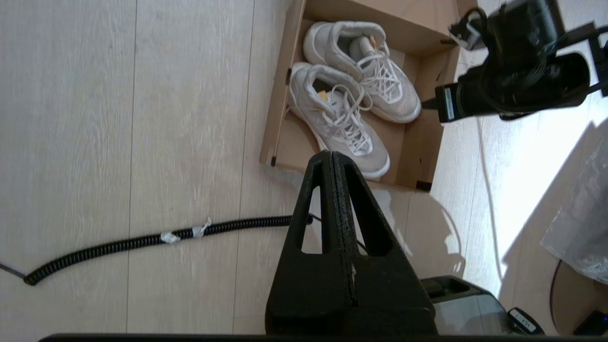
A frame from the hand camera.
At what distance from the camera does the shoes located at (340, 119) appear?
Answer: 60.4 centimetres.
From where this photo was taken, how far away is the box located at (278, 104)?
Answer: 59.8 centimetres.
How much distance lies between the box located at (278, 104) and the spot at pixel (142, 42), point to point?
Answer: 27.9 centimetres.
